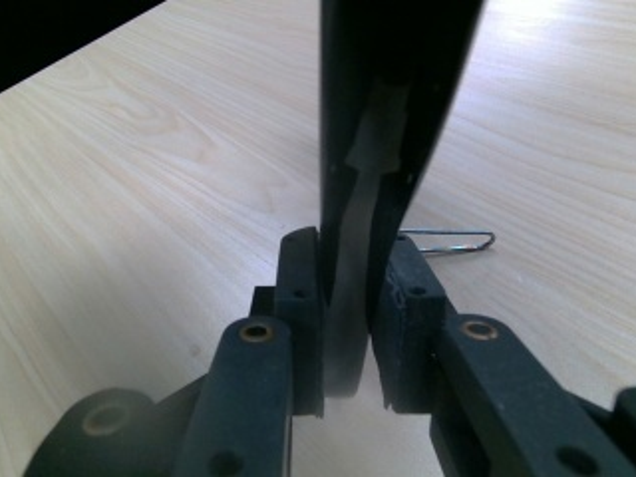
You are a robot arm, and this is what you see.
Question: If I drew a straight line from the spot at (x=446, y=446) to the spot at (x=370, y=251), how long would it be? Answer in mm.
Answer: 35

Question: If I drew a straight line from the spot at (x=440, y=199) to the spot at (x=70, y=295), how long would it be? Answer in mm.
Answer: 222

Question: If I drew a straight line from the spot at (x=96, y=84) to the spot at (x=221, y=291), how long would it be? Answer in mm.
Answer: 300

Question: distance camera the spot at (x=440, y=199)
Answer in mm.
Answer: 248

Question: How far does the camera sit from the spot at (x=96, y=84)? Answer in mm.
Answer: 410

